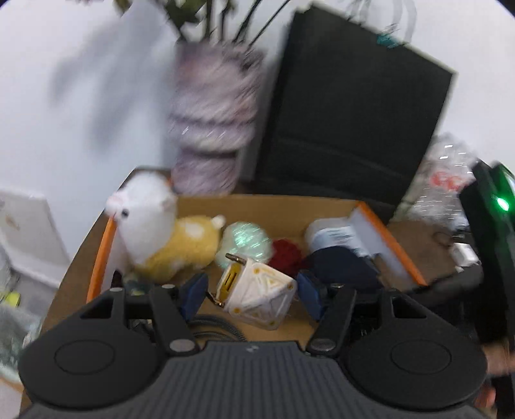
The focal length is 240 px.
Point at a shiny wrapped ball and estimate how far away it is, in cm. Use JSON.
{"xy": [248, 240], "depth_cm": 25.0}
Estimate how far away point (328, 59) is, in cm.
25.3
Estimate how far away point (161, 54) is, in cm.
32.5
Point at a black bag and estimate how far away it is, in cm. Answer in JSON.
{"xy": [351, 106], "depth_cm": 29.0}
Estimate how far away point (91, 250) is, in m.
0.256
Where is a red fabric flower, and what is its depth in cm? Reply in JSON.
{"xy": [286, 255], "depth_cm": 27.6}
